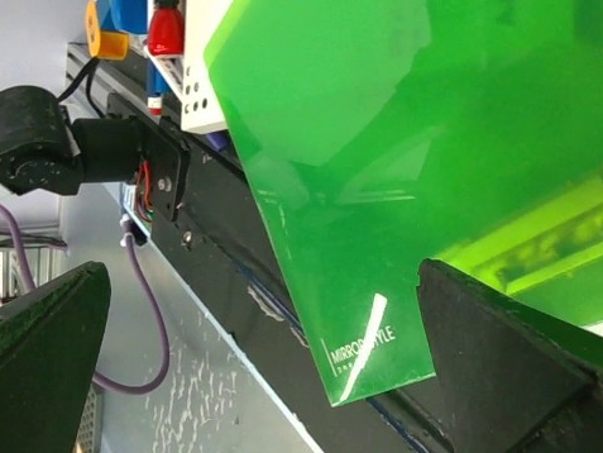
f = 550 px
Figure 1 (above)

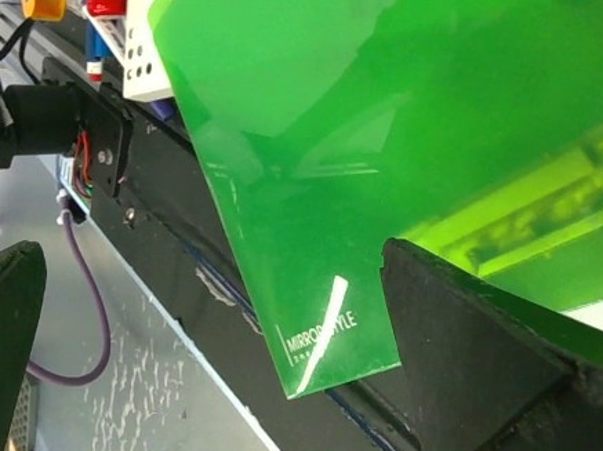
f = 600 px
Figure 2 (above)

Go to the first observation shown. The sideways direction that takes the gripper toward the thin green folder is right.
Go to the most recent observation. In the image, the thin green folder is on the right.
